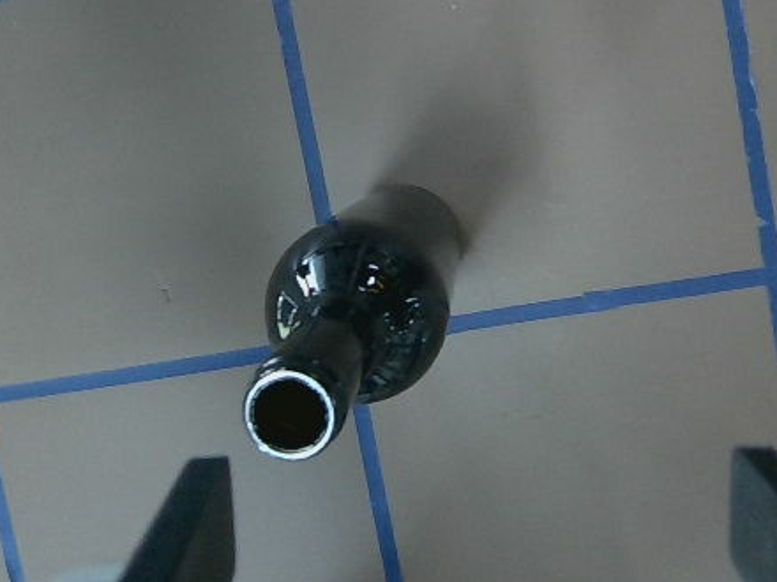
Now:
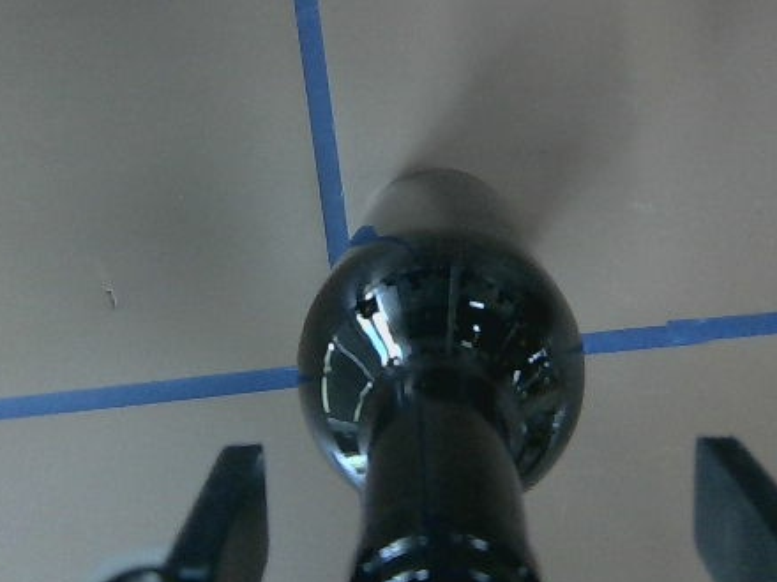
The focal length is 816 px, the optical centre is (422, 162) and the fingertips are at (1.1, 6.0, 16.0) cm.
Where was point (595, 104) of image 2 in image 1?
[513, 130]
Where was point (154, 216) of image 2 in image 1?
[194, 232]
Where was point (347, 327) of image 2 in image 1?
[289, 282]
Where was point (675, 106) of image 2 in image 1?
[574, 127]
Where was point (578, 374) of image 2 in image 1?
[439, 314]
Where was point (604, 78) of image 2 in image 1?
[518, 110]
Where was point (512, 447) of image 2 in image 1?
[373, 348]
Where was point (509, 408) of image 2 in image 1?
[379, 330]
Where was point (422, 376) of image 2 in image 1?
[326, 304]
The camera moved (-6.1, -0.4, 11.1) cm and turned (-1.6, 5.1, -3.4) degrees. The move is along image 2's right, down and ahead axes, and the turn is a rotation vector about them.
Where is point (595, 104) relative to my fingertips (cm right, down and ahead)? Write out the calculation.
In image 1: (513, 130)
Lens distortion: small
Without the rotation = (513, 130) rotated by (1.6, -5.1, 3.4) degrees = (443, 111)
Shift in x = 443 − 595 = -152 px
Pixels from centre = 443 − 422 = 21 px
Depth = (focal length × move right − pixels from centre × move ahead) ÷ shift = (816 × (-6.1) − 21 × 11.1) ÷ (-152) = (-4977.6 − 233.1) ÷ (-152) = -5210.7 ÷ (-152) = 34.3 cm
Right of the camera = (x − centre x) × depth ÷ focal length = (595 − 422) × 34.3 ÷ 816 = 7.3 cm
Down from the camera = (y − centre y) × depth ÷ focal length = (104 − 162) × 34.3 ÷ 816 = -2.4 cm
From the fingertips = (right, down, depth) − fingertips = (7.3, -2.4, 34.3) − (1.1, 6.0, 16.0) = (6.2, -8.4, 18.3) cm
Between the fingers? no
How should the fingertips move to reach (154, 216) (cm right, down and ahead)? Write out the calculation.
In image 1: (194, 232)
Lens distortion: small
Without the rotation = (194, 232) rotated by (1.6, -5.1, 3.4) degrees = (111, 195)
Shift in x = 111 − 154 = -43 px
Pixels from centre = 111 − 422 = -311 px
Depth = (focal length × move right − pixels from centre × move ahead) ÷ shift = (816 × (-6.1) − (-311) × 11.1) ÷ (-43) = (-4977.6 − (-3452.1)) ÷ (-43) = -1525.5 ÷ (-43) = 35.5 cm
Right of the camera = (x − centre x) × depth ÷ focal length = (154 − 422) × 35.5 ÷ 816 = -11.7 cm
Down from the camera = (y − centre y) × depth ÷ focal length = (216 − 162) × 35.5 ÷ 816 = 2.3 cm
From the fingertips = (right, down, depth) − fingertips = (-11.7, 2.3, 35.5) − (1.1, 6.0, 16.0) = (-12.8, -3.7, 19.5) cm
Between the fingers? no
